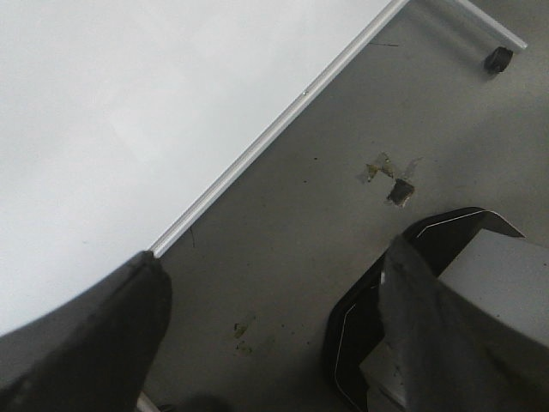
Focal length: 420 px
What's the distance from my viewpoint to the spot at x=422, y=315? Reply in plain English. -> The camera is 3.6 inches from the spot at x=422, y=315.
Along the viewing direction, how far away is the spot at x=324, y=82? Reply in plain English. -> It's about 17.2 inches away.
Quick one: depth of the spot at x=523, y=354? Reply in plain English. -> Roughly 2.8 inches from the viewpoint.
Find the distance between the spot at x=523, y=354 and the spot at x=323, y=362. Reply in plain English. -> Roughly 38.6 inches in a straight line.
